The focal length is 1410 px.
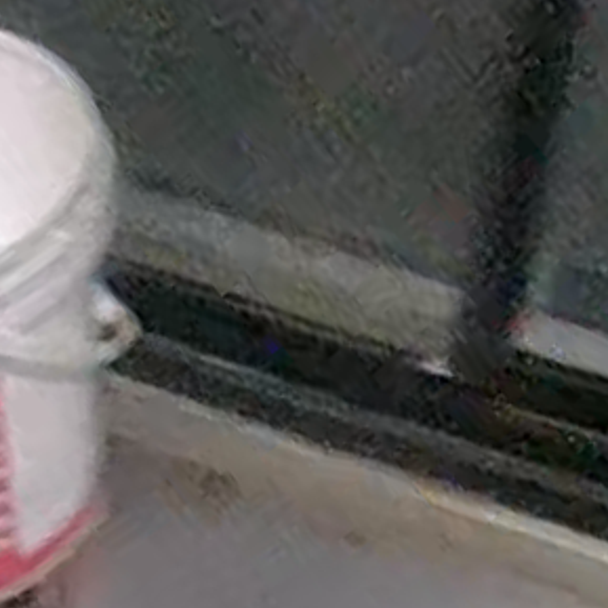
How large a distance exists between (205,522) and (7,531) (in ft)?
0.570

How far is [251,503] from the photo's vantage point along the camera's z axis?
103.7 centimetres

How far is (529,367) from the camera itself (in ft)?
3.418

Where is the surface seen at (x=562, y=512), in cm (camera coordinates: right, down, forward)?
(19.1, 15.4, 105.1)

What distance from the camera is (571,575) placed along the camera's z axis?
104.9 centimetres

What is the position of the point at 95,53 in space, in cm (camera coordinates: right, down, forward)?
(-14.3, -17.1, 98.5)

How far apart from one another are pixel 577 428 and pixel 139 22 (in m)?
0.425

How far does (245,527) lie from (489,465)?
0.616 feet

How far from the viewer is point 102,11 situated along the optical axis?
3.188ft

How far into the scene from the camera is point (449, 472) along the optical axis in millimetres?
1061

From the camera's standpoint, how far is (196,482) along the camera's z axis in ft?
3.345

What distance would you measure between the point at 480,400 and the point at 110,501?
11.11 inches

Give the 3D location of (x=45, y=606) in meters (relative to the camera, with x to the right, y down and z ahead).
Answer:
(-0.185, 0.216, 0.987)

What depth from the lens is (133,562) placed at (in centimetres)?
100.7

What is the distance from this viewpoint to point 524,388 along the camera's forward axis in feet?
3.433

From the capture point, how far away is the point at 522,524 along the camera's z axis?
105.7cm

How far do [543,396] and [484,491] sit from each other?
0.273 ft
